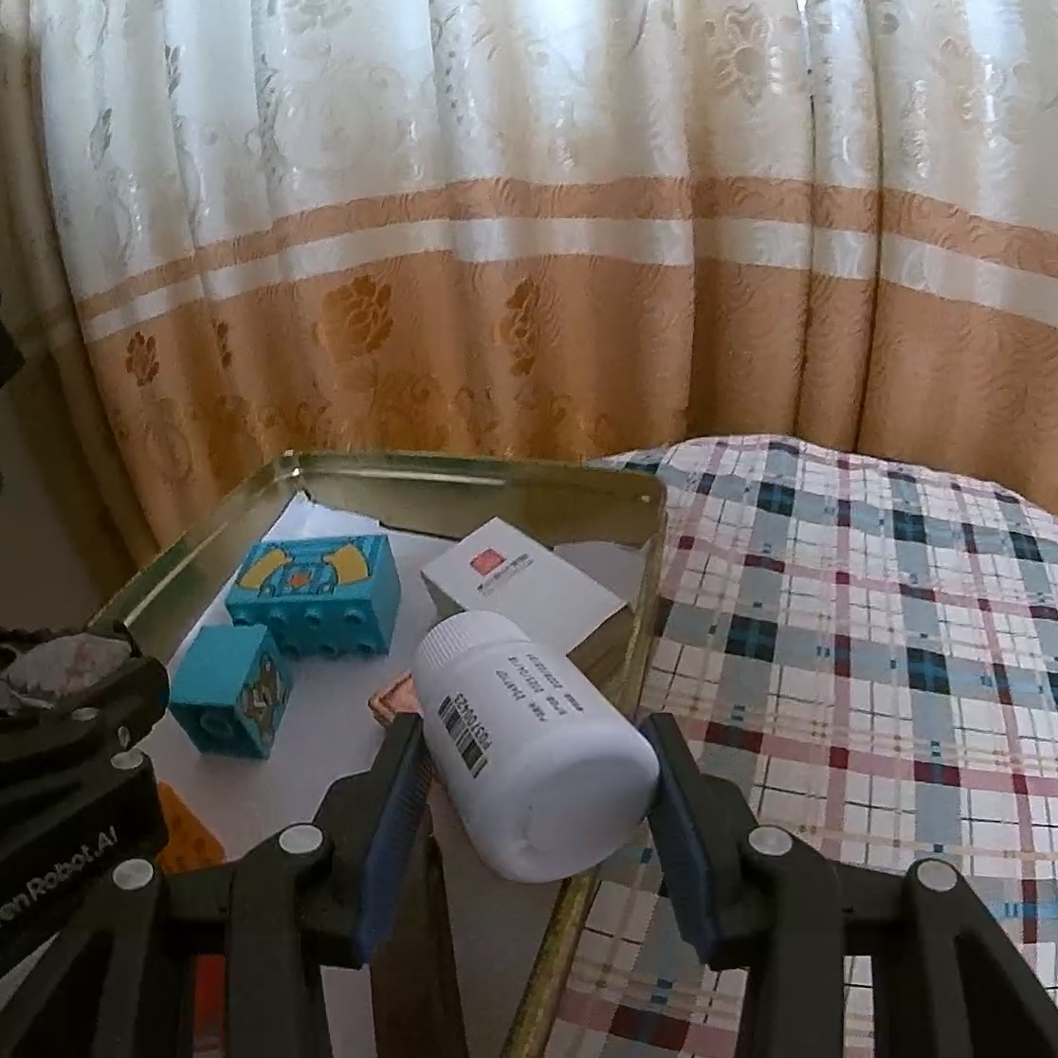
**If the wrist camera were aimed at the blue block near x=230, y=684, which way should it pan to aim at the white bottle near x=547, y=774, right or left?
1) right 2) left**
1

**Subtracting the camera distance of the white bottle near x=547, y=774 from that of the blue block near x=230, y=684, is the result negative or positive?
1) positive 2) negative**
1

**If the image were mirrored left-to-right, which side would the blue block near x=230, y=684 be on relative to the white bottle near x=547, y=774, left or right?
1) left 2) right**
2

